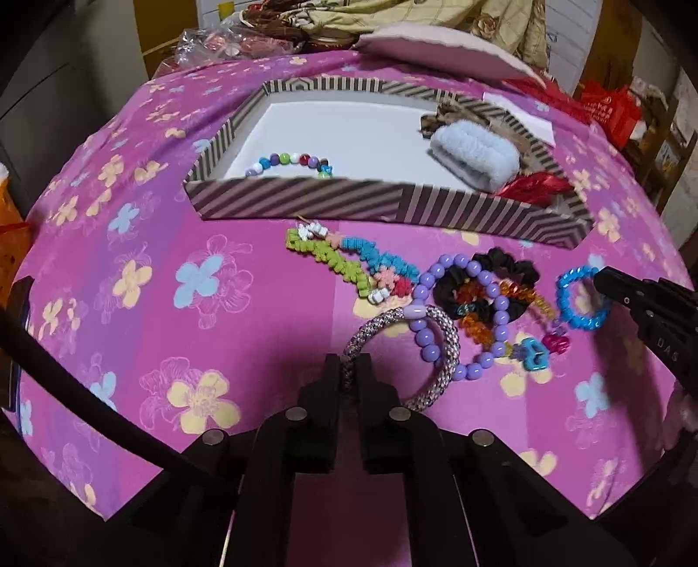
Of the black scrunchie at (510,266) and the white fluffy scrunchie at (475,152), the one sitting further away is the white fluffy scrunchie.
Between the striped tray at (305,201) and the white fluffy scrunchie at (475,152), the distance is 147 mm.
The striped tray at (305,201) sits 164 mm from the camera.
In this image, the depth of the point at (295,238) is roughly 161 mm.
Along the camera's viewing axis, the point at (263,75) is 374 mm out.
